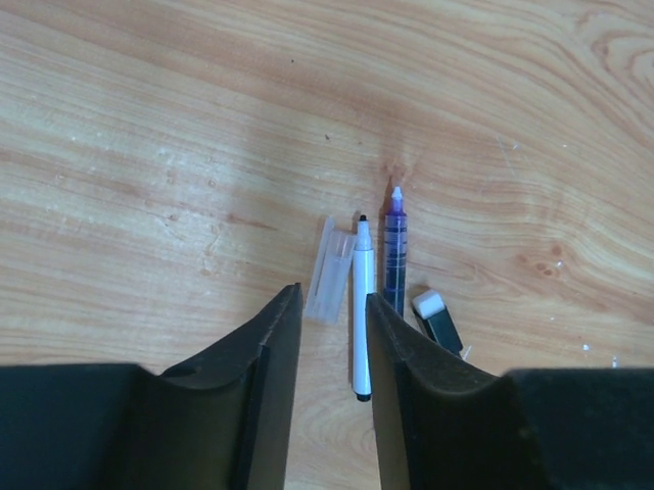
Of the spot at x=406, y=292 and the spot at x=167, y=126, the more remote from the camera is the spot at x=406, y=292.
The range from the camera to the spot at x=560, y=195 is 0.19 m.
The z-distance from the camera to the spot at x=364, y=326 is 0.18 m.
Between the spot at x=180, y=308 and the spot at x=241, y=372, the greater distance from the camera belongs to the spot at x=180, y=308.
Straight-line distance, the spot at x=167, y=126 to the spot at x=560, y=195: 0.18 m.
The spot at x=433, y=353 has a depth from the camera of 0.09 m.
